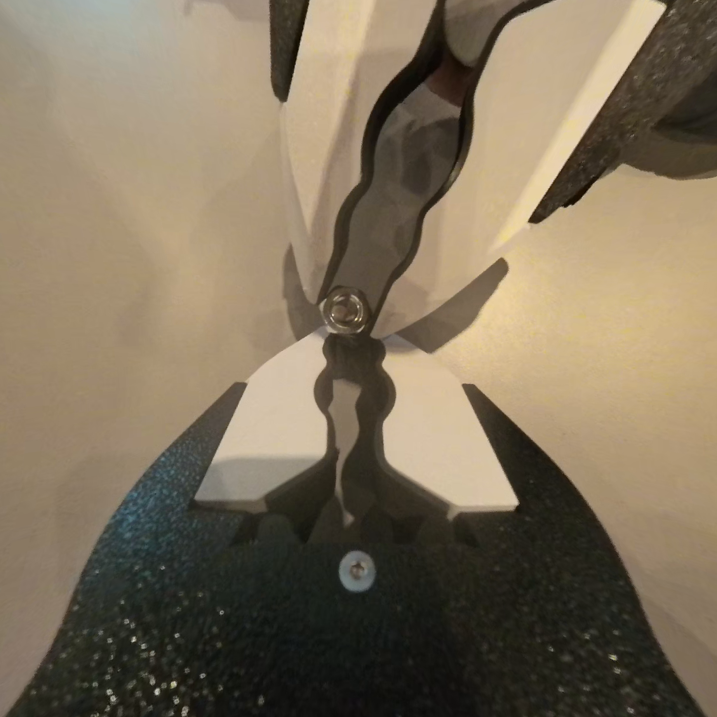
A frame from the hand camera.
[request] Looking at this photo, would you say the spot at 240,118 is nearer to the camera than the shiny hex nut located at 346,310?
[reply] No.
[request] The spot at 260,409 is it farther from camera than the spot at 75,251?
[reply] No.
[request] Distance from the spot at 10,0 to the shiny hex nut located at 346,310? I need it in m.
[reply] The actual distance between the shiny hex nut located at 346,310 and the spot at 10,0 is close to 0.333 metres.
